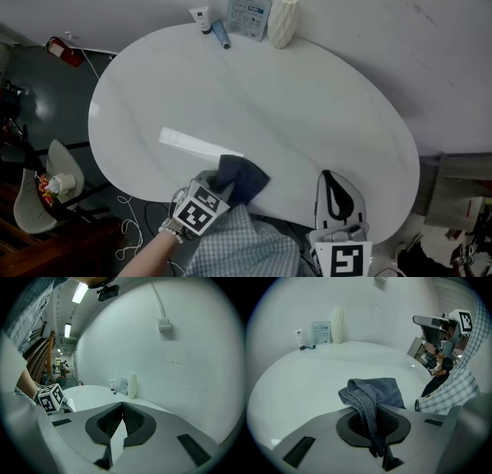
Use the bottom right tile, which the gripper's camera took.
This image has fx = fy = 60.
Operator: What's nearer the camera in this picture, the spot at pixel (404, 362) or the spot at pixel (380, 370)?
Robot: the spot at pixel (380, 370)
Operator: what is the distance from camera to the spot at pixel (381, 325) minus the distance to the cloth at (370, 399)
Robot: approx. 0.328 m
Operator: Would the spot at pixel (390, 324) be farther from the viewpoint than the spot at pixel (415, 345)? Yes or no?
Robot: no
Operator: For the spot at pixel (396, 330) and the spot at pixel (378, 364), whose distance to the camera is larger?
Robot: the spot at pixel (396, 330)
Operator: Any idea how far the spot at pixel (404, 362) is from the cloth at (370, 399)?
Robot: approx. 0.378 m
